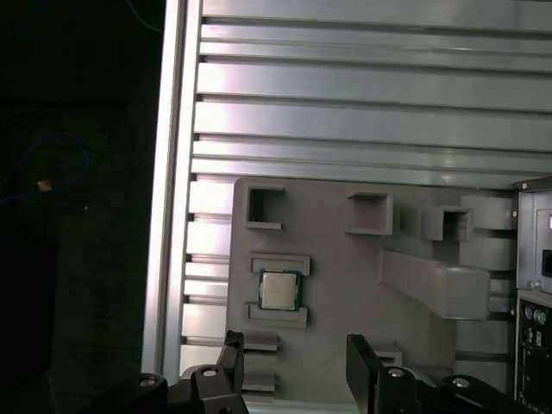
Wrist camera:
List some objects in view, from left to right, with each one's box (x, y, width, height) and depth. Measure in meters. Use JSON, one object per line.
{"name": "blue cable", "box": [0, 133, 91, 72], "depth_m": 1.210}
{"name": "computer processor chip", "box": [259, 270, 42, 40], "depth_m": 0.311}

